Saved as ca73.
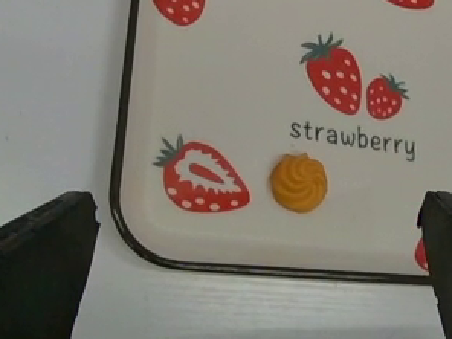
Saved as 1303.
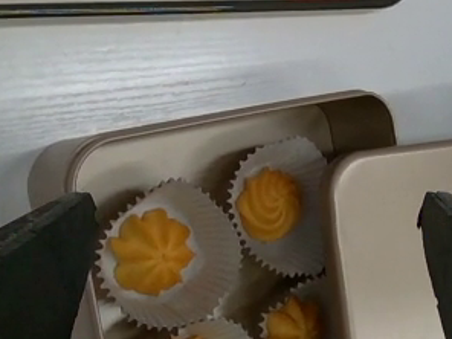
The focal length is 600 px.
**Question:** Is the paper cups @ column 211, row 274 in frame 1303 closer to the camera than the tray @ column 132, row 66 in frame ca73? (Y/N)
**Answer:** Y.

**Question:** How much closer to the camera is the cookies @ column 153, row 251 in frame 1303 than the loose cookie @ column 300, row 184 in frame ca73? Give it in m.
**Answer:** 0.118 m.

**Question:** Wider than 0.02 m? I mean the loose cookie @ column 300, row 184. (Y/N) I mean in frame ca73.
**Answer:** Y.

